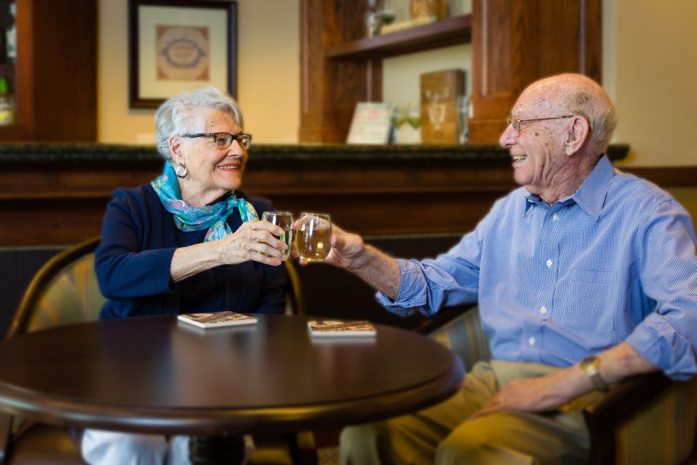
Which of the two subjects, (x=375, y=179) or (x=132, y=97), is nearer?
(x=375, y=179)

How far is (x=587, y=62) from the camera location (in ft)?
10.7

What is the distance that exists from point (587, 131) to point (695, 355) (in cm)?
59

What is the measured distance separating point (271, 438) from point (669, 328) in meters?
0.88

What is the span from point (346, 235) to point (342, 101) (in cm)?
322

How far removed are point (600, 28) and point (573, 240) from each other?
1656mm

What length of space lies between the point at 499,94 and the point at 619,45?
499mm

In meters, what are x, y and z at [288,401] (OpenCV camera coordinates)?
(-0.09, 0.25, 1.22)

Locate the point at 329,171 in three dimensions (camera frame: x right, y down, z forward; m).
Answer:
(-0.07, -0.22, 2.92)

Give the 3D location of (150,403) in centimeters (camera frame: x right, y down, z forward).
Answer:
(-29, 25, 120)

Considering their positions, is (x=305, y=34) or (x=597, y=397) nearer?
(x=597, y=397)

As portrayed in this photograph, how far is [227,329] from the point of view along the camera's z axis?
1.73 m

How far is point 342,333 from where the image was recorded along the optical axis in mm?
1699

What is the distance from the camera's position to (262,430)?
3.84 ft

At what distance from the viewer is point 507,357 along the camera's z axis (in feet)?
6.62

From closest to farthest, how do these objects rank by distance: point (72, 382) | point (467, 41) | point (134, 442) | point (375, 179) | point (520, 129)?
point (72, 382) < point (134, 442) < point (520, 129) < point (375, 179) < point (467, 41)

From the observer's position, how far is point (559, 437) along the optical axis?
1.73 meters

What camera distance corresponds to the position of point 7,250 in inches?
102

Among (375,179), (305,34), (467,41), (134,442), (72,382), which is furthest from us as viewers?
(305,34)

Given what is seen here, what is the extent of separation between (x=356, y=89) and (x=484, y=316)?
323 cm

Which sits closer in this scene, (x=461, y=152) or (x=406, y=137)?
(x=461, y=152)

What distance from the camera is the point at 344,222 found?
300 cm

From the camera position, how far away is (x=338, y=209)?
2986 millimetres
